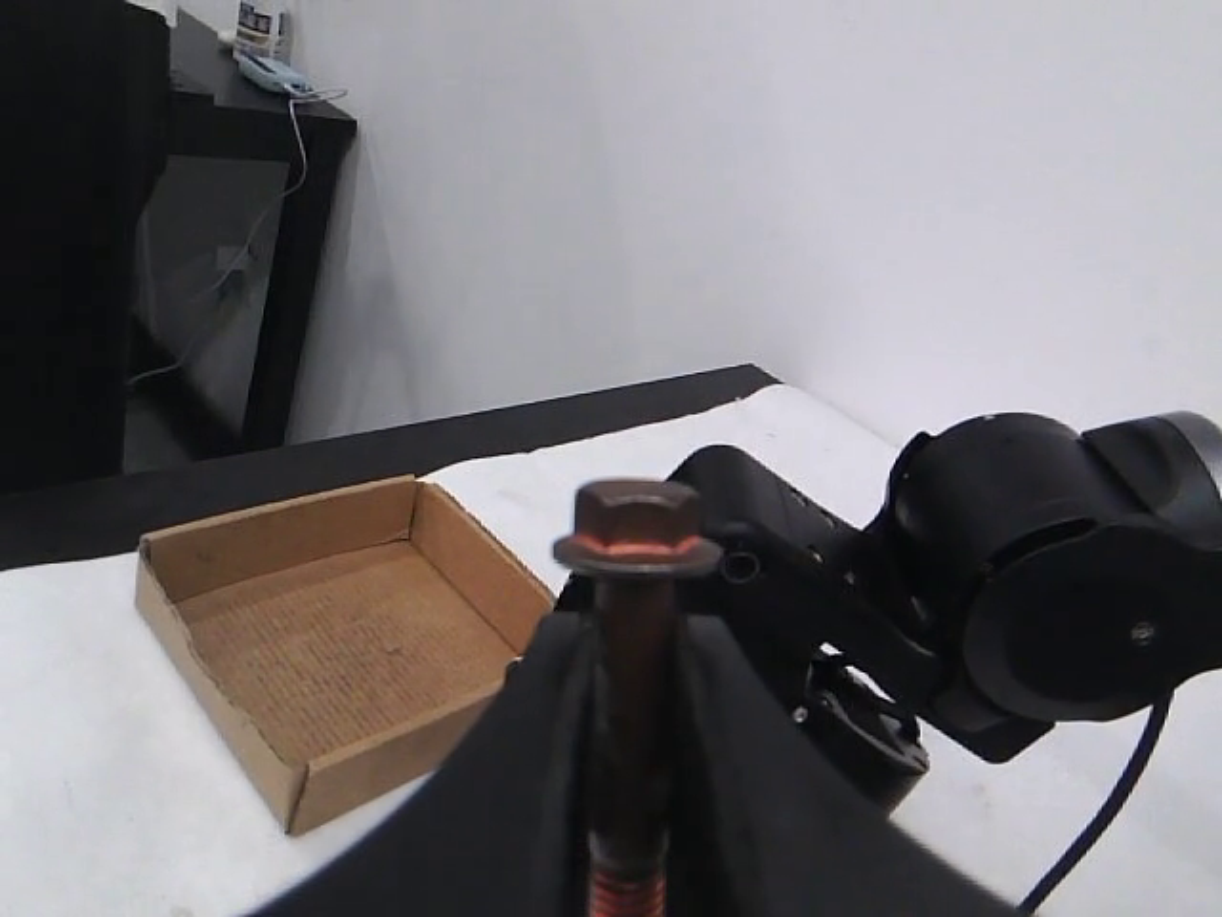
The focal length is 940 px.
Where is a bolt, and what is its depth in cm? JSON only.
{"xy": [634, 539], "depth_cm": 10.4}
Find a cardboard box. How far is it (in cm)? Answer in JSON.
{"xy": [340, 629], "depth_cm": 47.4}
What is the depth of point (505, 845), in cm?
6.9
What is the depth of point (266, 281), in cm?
152.1
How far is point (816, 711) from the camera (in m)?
0.257
